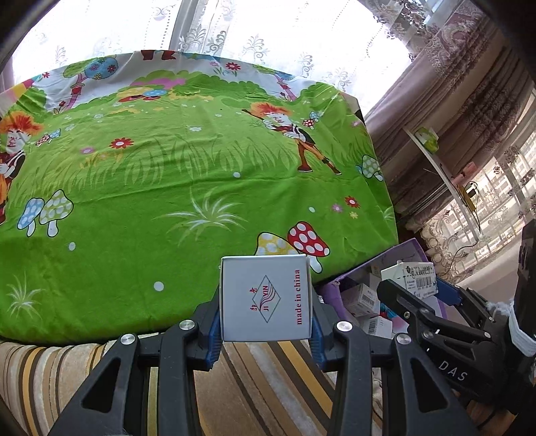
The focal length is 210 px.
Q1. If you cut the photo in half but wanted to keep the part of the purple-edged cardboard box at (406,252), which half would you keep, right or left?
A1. right

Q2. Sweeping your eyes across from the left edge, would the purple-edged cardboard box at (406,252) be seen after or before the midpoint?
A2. after

